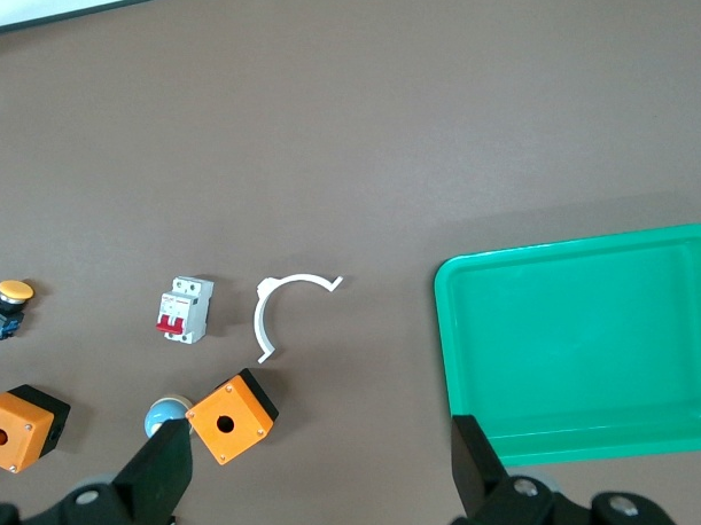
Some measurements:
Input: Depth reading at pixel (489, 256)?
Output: 53.2 cm
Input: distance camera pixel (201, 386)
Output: 60.2 cm
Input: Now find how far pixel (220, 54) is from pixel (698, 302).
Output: 66.1 cm
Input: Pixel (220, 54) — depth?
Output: 56.4 cm
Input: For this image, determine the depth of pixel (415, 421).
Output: 57.5 cm
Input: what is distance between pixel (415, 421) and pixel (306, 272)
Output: 24.0 cm
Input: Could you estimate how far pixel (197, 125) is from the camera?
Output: 57.4 cm
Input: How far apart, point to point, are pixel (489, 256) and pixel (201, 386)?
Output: 41.6 cm
